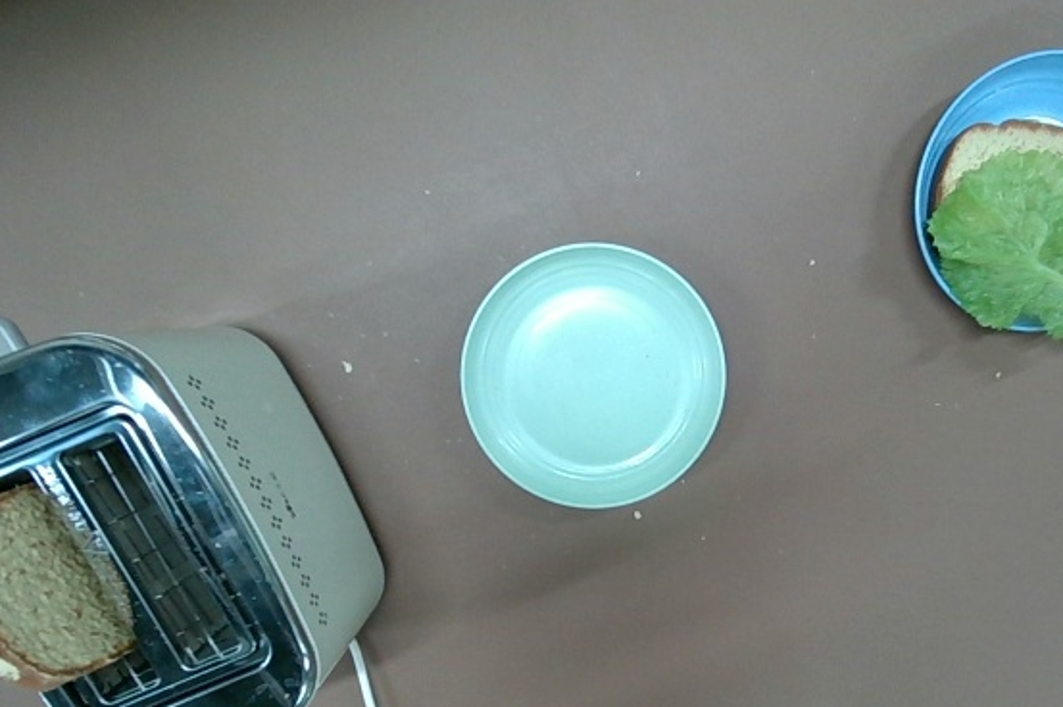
<question>Which way would a fan aimed from the toaster at the green lettuce leaf push the air, right or left as seen by the camera?
1) left 2) right</question>
<answer>2</answer>
<question>Suppose something hits the toaster on the side next to the green lettuce leaf. Does the toaster move right or left in the image?
1) left 2) right</question>
<answer>1</answer>
